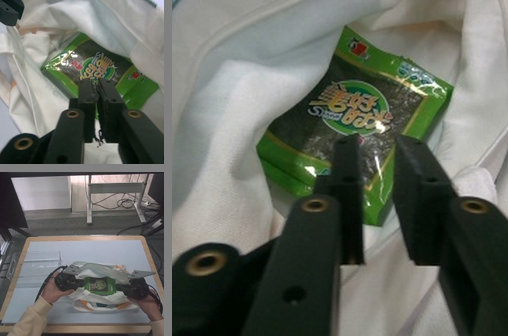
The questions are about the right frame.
How far is the white cloth tote bag at x=200, y=140 from where the picture was taken? Give it in millimetres. -> approx. 126 millimetres
Can you estimate how far the white cloth tote bag at x=200, y=140 is from the green seaweed snack packet at x=361, y=105? Give it in millimetres. -> approx. 125 millimetres
Depth order question: does the green seaweed snack packet at x=361, y=105 come after the spot at x=410, y=186 going away from the camera? -> yes
How far from the camera would you say the spot at x=333, y=188 is? Give it in millimetres. -> approx. 83 millimetres
